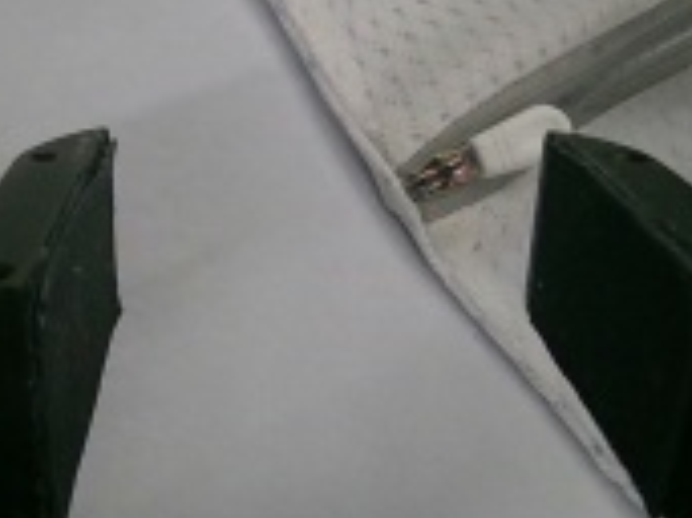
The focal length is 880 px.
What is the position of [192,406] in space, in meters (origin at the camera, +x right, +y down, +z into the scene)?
(-0.025, 0.023, 0.140)

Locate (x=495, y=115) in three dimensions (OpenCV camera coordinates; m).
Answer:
(0.030, -0.029, 0.181)

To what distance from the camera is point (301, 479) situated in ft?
0.476

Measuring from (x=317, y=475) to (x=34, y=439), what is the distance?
0.078m

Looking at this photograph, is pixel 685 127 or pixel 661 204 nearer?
pixel 661 204

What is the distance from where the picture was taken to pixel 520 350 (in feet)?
0.559

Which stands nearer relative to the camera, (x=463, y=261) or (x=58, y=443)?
(x=58, y=443)

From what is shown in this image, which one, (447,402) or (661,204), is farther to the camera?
(447,402)

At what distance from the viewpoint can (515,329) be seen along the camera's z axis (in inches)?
6.74

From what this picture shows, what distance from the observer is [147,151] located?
0.494ft

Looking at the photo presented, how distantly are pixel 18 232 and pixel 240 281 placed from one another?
74 millimetres

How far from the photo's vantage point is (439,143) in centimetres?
17.2

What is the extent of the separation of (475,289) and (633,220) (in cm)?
8.3

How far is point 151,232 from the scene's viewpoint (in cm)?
14.6

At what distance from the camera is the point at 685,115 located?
0.698ft

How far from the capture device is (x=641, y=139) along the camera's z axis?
20.5 centimetres

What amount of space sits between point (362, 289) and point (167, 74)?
53mm

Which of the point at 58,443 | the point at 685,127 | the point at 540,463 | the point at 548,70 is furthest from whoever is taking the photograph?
the point at 685,127

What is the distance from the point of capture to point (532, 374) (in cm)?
17.1

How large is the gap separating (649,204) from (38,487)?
6.2cm

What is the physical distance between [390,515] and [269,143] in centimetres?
6.8

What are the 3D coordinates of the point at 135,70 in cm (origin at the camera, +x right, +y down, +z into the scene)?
(-3.8, -3.4, 15.4)

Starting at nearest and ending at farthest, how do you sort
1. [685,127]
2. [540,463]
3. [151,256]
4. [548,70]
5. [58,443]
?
[58,443]
[151,256]
[540,463]
[548,70]
[685,127]
